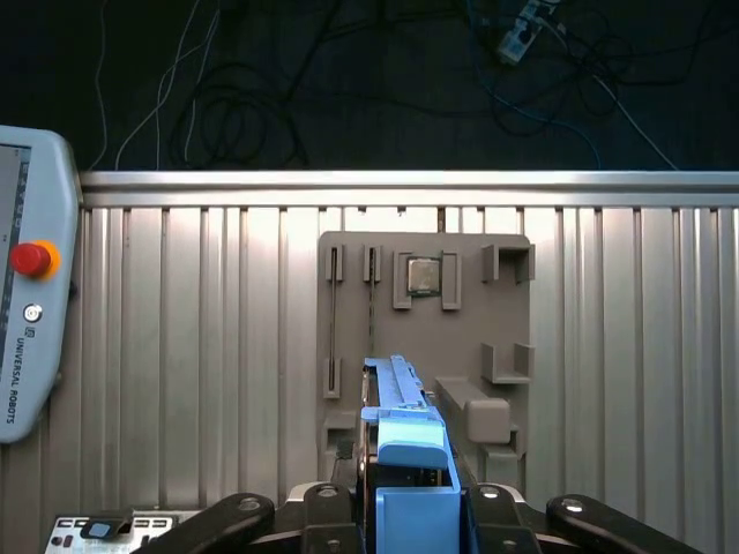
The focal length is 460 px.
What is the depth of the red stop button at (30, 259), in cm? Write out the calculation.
Actual size ≈ 2.9 cm
Edge pixels: (28, 276), (32, 244)
Apparent size = √((32 - 28)² + (276 - 244)²) = 32 px
Depth = focal length · actual size / apparent size = 460 · 2.9 / 32 = 41.7 cm
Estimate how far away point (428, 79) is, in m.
1.282
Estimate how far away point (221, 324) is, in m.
0.456
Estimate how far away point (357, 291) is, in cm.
44.7
